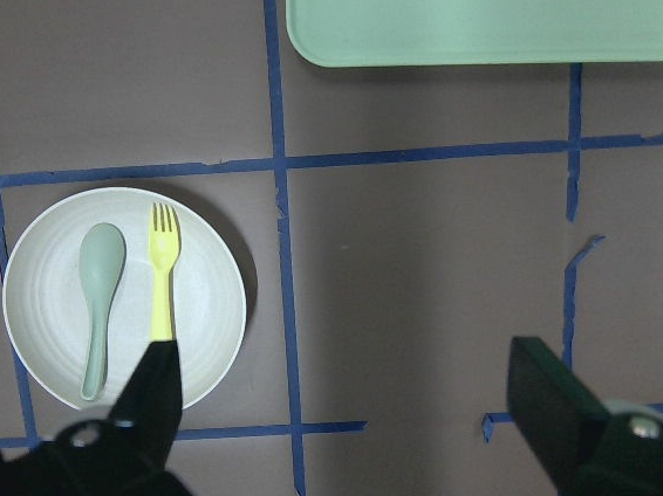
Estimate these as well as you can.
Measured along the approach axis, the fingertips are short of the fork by 28.9 centimetres.
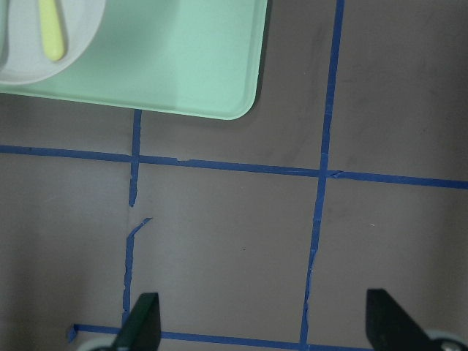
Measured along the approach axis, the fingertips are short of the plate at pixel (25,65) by 28.3 centimetres.
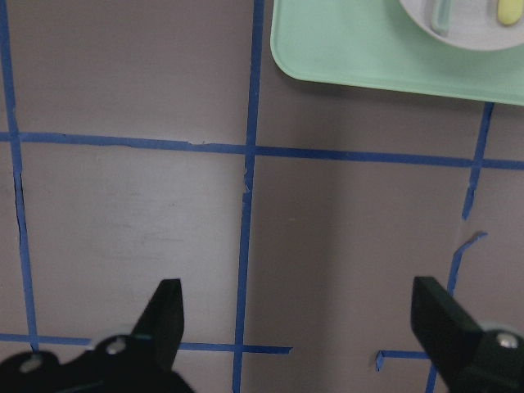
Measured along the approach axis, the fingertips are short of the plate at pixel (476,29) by 24.7 centimetres.
